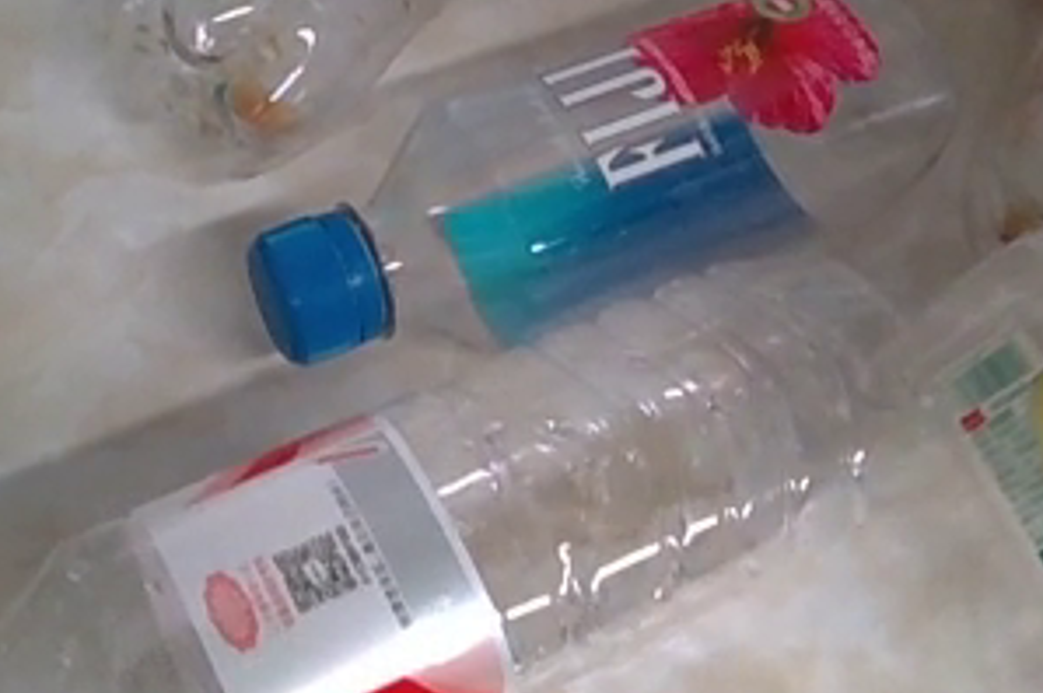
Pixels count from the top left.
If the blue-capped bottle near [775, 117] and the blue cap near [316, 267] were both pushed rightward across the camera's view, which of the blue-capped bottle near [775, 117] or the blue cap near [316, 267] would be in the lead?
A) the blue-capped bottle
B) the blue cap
A
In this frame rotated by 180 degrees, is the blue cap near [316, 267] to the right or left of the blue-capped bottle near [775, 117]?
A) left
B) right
B
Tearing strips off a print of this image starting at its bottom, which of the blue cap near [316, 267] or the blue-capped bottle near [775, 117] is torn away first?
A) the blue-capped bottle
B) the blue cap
B
